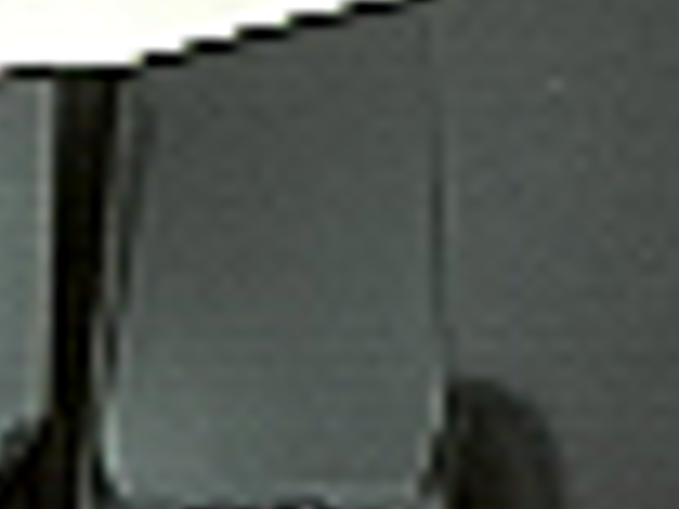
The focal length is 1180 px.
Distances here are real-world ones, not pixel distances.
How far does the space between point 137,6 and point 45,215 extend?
14.63 inches

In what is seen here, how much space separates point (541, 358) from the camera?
0.426 m

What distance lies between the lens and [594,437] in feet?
1.353

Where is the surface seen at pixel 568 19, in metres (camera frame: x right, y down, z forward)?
(0.087, -0.090, 0.458)

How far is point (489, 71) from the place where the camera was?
0.467m

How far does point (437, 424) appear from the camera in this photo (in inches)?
18.15

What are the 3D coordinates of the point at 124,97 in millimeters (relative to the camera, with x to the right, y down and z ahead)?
(-108, -79, 596)

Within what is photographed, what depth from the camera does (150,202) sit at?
0.572m

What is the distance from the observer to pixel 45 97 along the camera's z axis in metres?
0.579

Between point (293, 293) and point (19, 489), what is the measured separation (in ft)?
0.510

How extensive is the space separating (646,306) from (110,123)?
294 millimetres

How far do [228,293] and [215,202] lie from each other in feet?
0.151

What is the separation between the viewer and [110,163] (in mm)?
586

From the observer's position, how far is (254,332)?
0.530m

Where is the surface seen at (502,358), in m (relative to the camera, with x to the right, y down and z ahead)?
(0.059, 0.038, 0.431)

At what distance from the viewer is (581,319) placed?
1.399 feet
